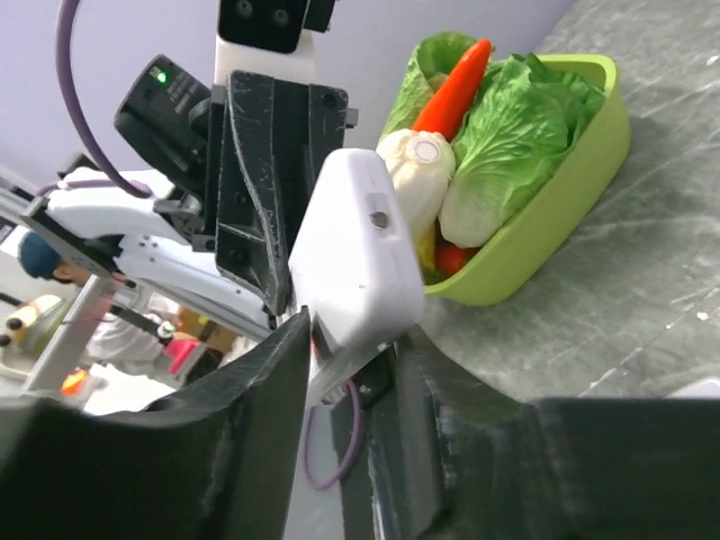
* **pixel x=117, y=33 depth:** 61 centimeters
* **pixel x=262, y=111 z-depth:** 21 centimeters
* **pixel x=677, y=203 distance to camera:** 35 centimeters
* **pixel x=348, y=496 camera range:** 47 centimeters
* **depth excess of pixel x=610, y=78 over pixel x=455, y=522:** 30 centimeters
